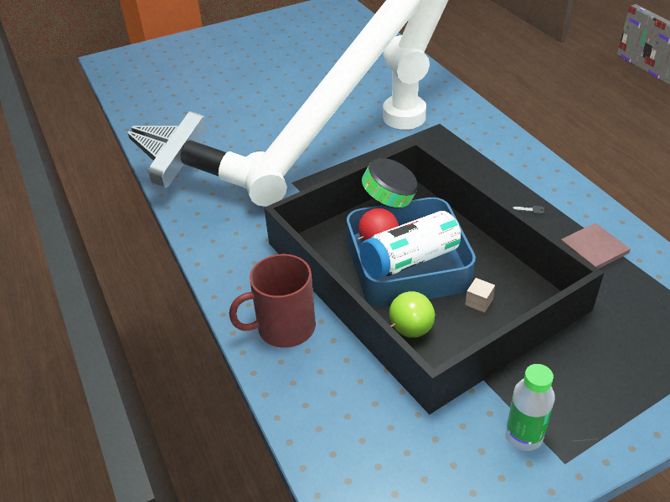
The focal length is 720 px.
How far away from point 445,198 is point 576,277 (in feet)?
0.907

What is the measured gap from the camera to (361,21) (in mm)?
1726

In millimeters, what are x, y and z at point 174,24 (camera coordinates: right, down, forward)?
(-488, -690, 2178)

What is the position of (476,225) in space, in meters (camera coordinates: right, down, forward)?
(0.229, -0.041, 1.153)

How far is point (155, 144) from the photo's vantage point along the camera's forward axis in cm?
121.0

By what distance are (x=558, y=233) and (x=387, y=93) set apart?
1.681ft

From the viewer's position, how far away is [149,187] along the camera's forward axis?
1272mm

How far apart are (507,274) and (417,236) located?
16.9cm

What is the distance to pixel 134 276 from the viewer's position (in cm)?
242.7

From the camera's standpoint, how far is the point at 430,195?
47.99 inches

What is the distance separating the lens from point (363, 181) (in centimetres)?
110.7

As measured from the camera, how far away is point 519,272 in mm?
1075

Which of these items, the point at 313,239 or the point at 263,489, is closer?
the point at 313,239

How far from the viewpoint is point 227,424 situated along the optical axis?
6.493 ft

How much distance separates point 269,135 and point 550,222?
1.817 feet

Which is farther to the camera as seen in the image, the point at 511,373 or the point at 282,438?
the point at 511,373

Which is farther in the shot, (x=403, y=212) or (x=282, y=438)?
(x=403, y=212)
